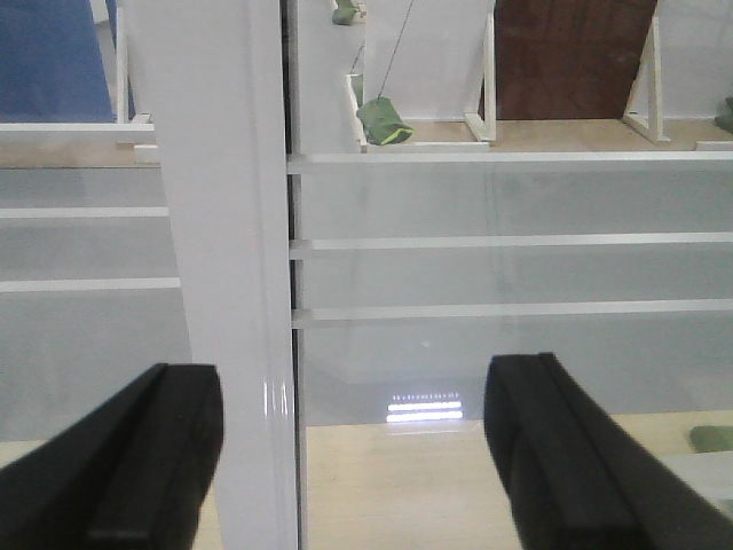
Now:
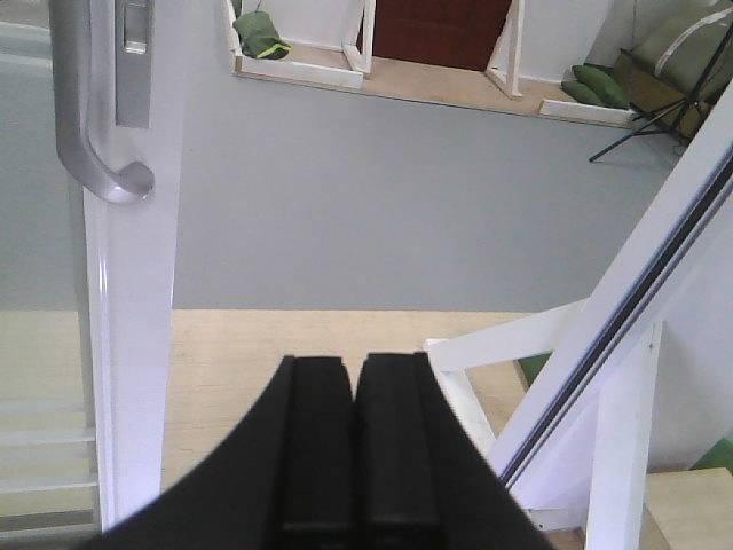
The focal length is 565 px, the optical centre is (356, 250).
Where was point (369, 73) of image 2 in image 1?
[495, 141]
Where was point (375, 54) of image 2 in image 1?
[498, 118]
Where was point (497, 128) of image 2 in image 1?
[646, 181]
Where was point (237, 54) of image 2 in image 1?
[362, 143]
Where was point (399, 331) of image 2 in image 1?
hidden
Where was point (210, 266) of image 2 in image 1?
[354, 374]
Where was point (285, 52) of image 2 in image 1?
[408, 134]
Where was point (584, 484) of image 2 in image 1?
out of view
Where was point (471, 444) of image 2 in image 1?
on the gripper
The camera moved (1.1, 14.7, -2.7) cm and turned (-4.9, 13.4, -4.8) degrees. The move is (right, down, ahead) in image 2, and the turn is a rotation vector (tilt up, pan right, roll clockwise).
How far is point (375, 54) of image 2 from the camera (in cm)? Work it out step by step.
Same point in image 1: (498, 118)
Lens distortion: small
Corrected for the turn = (498, 118) rotated by (4.9, -13.4, 4.8) degrees = (377, 78)
Shift in y = 78 - 54 = 24 px
Pixels from centre = 78 - 250 = -172 px
Depth = (focal length * move down - pixels from centre * move ahead) / shift = (565 * 14.7 - (-172) * (-2.7)) / 24 = (8305.5 - 464.4) / 24 = 7841.1 / 24 = 326.7 cm
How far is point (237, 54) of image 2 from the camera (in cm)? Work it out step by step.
Same point in image 1: (362, 143)
Lens distortion: small
Corrected for the turn = (362, 143) rotated by (4.9, -13.4, 4.8) degrees = (238, 84)
Shift in y = 84 - 54 = 30 px
Pixels from centre = 84 - 250 = -166 px
Depth = (focal length * move down - pixels from centre * move ahead) / shift = (565 * 14.7 - (-166) * (-2.7)) / 30 = (8305.5 - 448.2) / 30 = 7857.3 / 30 = 261.9 cm
